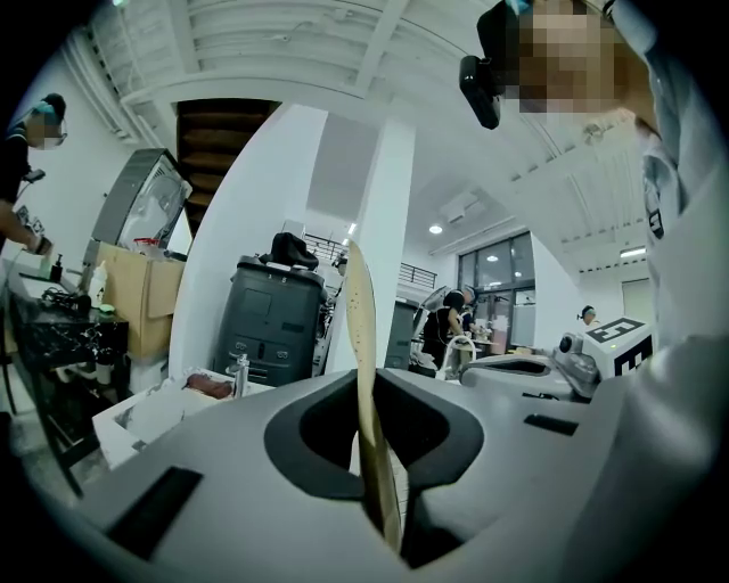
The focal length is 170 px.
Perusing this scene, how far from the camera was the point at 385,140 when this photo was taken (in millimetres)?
866

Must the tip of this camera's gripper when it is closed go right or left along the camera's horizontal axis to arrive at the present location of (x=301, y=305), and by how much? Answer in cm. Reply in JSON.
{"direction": "left", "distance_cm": 37.7}

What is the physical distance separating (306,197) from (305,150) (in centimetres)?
140.2

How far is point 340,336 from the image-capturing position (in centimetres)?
65.9

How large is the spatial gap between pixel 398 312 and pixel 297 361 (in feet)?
2.449

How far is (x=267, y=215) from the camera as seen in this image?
1454 millimetres

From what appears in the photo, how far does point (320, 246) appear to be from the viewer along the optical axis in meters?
5.953

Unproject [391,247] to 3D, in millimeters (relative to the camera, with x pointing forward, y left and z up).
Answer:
(773, -116, 187)

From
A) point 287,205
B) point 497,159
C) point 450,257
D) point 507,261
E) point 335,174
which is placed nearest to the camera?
point 497,159

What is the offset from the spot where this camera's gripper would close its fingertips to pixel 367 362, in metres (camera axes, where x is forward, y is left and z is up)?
(-0.020, 0.007, 0.012)

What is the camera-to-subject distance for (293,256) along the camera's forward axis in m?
1.005

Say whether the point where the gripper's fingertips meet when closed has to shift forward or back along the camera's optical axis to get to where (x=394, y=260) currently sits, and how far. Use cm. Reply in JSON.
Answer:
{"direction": "forward", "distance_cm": 66.1}

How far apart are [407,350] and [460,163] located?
72.48 inches

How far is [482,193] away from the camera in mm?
3824

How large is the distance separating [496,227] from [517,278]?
1925mm

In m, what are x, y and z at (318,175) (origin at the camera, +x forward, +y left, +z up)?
(3.904, 1.232, 2.911)

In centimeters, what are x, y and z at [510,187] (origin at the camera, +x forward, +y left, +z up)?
(143.1, -163.7, 114.4)

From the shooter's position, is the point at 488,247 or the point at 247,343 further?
the point at 488,247

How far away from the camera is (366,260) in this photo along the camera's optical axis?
0.728 m

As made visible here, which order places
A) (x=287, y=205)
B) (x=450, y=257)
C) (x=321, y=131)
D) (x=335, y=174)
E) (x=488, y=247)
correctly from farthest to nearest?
(x=450, y=257), (x=488, y=247), (x=335, y=174), (x=321, y=131), (x=287, y=205)

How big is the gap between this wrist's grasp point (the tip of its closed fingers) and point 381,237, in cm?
71.5

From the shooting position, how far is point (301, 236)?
2.243 metres

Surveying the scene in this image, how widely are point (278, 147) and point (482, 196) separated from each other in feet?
16.838

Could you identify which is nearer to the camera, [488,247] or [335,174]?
[335,174]

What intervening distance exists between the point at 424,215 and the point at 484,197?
1981 millimetres

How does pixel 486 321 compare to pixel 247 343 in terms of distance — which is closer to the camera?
pixel 247 343

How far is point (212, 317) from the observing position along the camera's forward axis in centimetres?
86.5
